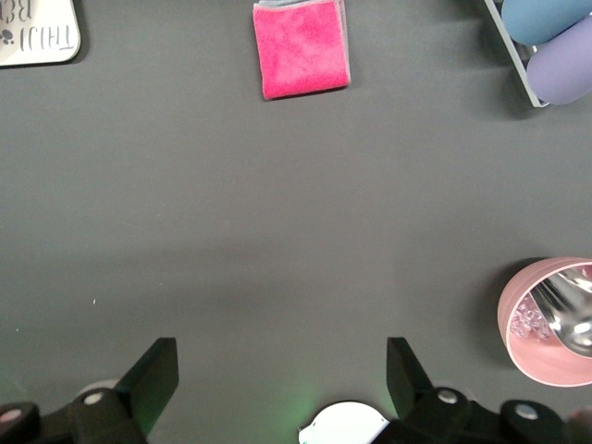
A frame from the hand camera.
I'm trying to tell which is farther from the camera, the spot at [110, 317] or the spot at [197, 94].
=> The spot at [110, 317]
Let me know the depth of the spot at [15, 82].
=> 51.6 centimetres
If you stretched a string from the spot at [61, 179] straight to the spot at [15, 82], how long would it be?
=> 14.8 centimetres
